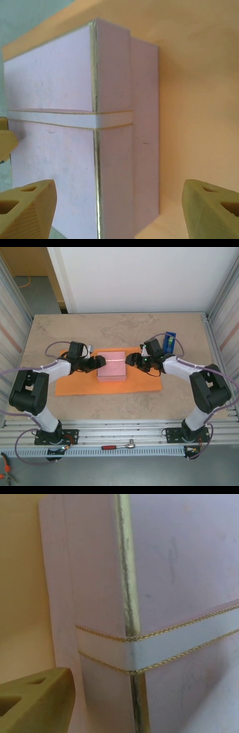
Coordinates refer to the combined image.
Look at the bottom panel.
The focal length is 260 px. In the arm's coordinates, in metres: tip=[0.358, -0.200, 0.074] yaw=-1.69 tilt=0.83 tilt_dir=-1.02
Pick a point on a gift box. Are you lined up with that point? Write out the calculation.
Gift box: at (215, 556)
Going straight down, the gripper lands at: (161, 676)
Error right in the picture ≈ 0.010 m
Error up in the picture ≈ 0.042 m
Picture right, in the arm's axes = (cos(yaw), sin(yaw)) = (cos(-1.69), sin(-1.69)) = (-0.119, -0.993)
Picture up, in the arm's axes = (-sin(yaw), cos(yaw)) = (0.993, -0.119)
Move = error right × picture right + error up × picture up = 0.010 × (-0.119, -0.993) + 0.042 × (0.993, -0.119) = (0.041, -0.015) m
Goal = tip + move = (0.358, -0.200) + (0.041, -0.015) = (0.399, -0.215) m
Distance to move = √(0.041² + (-0.015)²) = 0.044 m
Lined up (within 0.02 m)? 0.044 ≥ 0.02, so no
